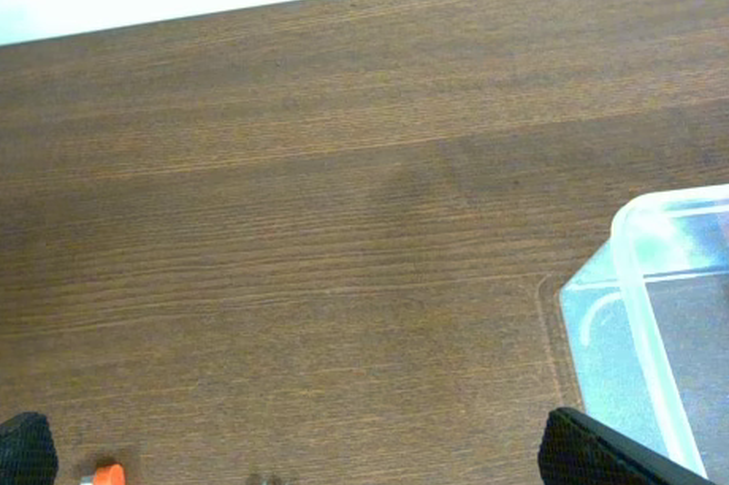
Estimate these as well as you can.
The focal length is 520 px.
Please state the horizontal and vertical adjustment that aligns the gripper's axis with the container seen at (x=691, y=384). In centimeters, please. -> It's 21.6 cm to the right and 11.4 cm down.
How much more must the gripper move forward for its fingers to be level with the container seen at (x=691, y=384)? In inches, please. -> The container seen at (x=691, y=384) is 5.9 in ahead.
